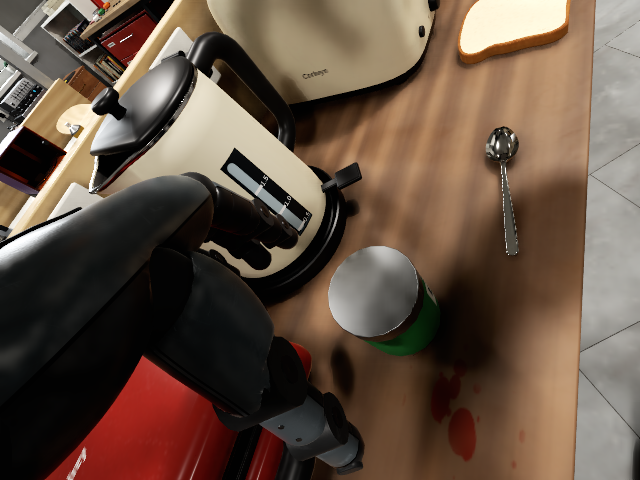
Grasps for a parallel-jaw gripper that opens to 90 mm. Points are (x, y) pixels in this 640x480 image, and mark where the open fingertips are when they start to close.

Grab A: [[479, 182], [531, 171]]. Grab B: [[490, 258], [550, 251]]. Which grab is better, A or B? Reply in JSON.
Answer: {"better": "A", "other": "misses"}

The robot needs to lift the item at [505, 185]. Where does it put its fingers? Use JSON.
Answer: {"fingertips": [[488, 182], [521, 173]]}

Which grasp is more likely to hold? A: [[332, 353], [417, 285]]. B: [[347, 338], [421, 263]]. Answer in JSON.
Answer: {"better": "B", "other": "finger_hits_object"}

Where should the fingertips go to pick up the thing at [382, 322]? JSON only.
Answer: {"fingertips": [[347, 341], [420, 260]]}

